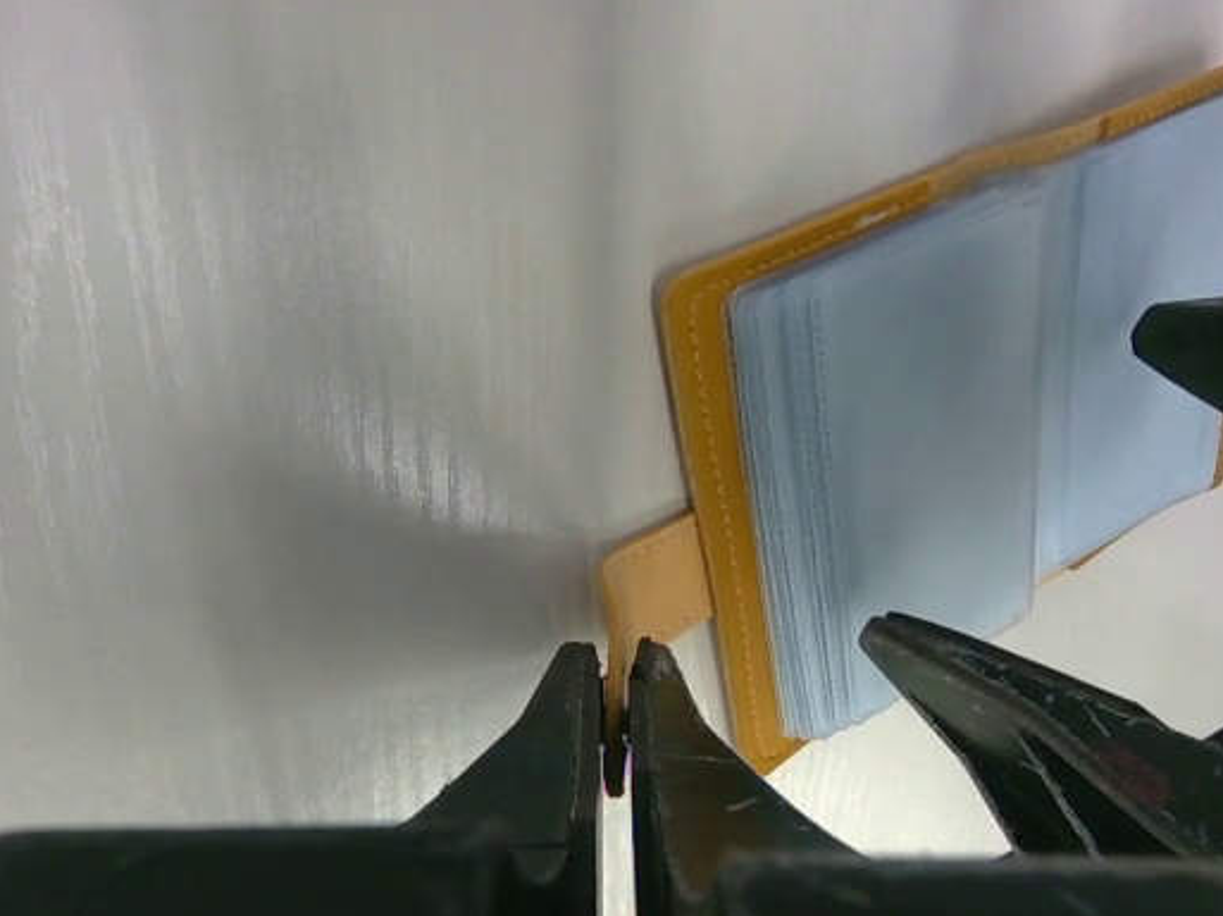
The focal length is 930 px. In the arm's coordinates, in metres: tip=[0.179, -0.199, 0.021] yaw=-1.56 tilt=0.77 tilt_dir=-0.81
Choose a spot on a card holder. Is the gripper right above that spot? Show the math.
Card holder: pixel (923, 421)
Spot straight below the gripper: (588, 645)
Gap right in the image ≈ 0.062 m
Gap up in the image ≈ 0.032 m
Image right, in the arm's axes = (cos(yaw), sin(yaw)) = (cos(-1.56), sin(-1.56)) = (0.011, -1.000)
Image up, in the arm's axes = (-sin(yaw), cos(yaw)) = (1.000, 0.011)
Move = gap right × image right + gap up × image up = 0.062 × (0.011, -1.000) + 0.032 × (1.000, 0.011) = (0.033, -0.062) m
Target = tip + move = (0.179, -0.199) + (0.033, -0.062) = (0.212, -0.261) m
Length of the move = √(0.033² + (-0.062)²) = 0.070 m
Lined up (within 0.02 m)? 0.070 ≥ 0.02, so no
